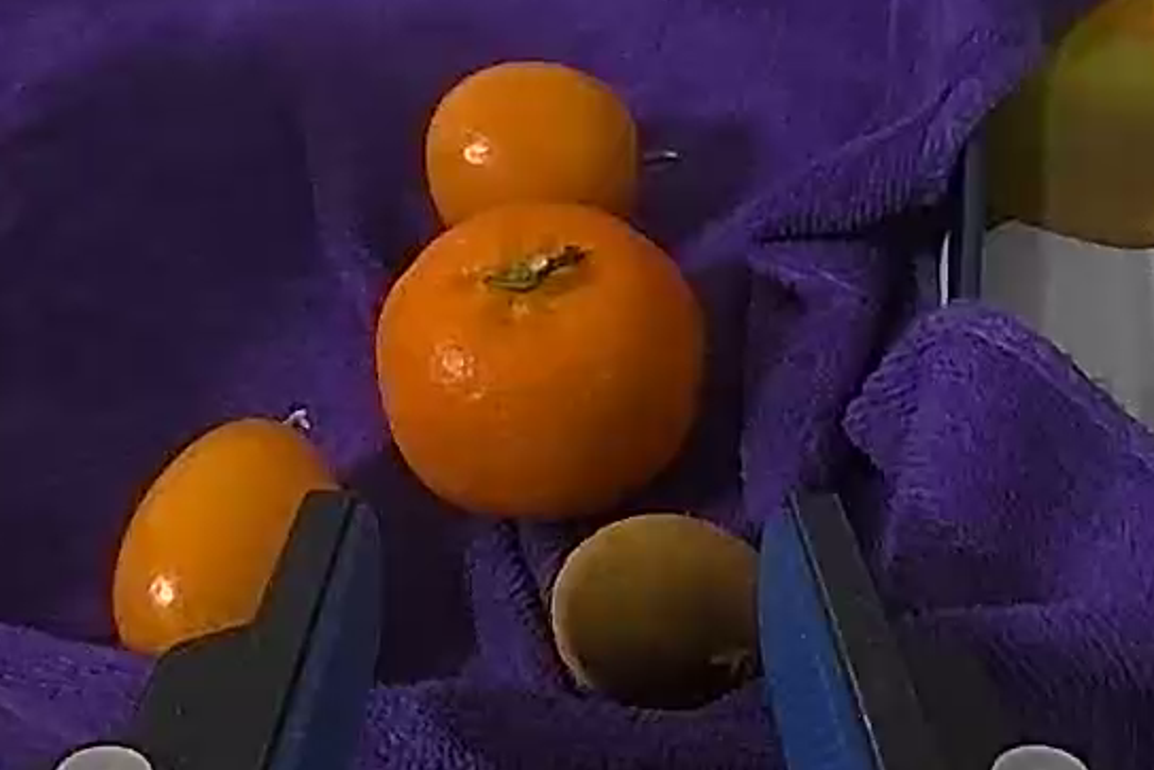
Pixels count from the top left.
Width-wise, the large orange near [538, 347] comes in at 4cm.
The range from the camera to the large orange near [538, 347] is 16cm.
The purple towel has a depth from the camera of 29cm.
